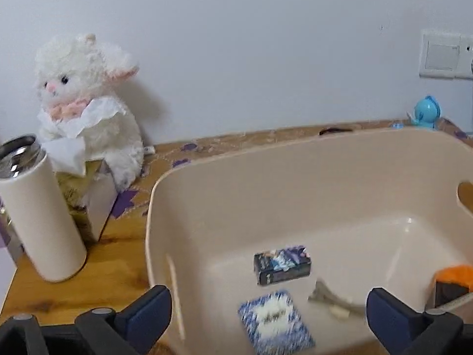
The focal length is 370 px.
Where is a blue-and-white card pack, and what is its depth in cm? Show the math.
Location: (276, 325)
Opposite edges: (248, 338), (301, 316)
Apparent size = √((301 − 248)² + (338 − 316)²) = 57 px
True size ≈ 4.6 cm
Distance = focal length × true size / apparent size = 370 × 4.6 / 57 = 29.9 cm
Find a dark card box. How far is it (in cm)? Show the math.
Location: (283, 265)
Opposite edges: (254, 271), (310, 259)
Apparent size = √((310 − 254)² + (271 − 259)²) = 57 px
True size ≈ 5.4 cm
Distance = focal length × true size / apparent size = 370 × 5.4 / 57 = 35.1 cm
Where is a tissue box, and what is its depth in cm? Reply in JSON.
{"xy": [88, 198], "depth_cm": 39.1}
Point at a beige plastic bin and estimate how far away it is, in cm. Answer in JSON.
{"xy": [191, 198], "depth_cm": 32.0}
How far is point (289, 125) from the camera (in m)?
0.637
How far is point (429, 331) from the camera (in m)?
0.086
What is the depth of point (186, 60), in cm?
53.2
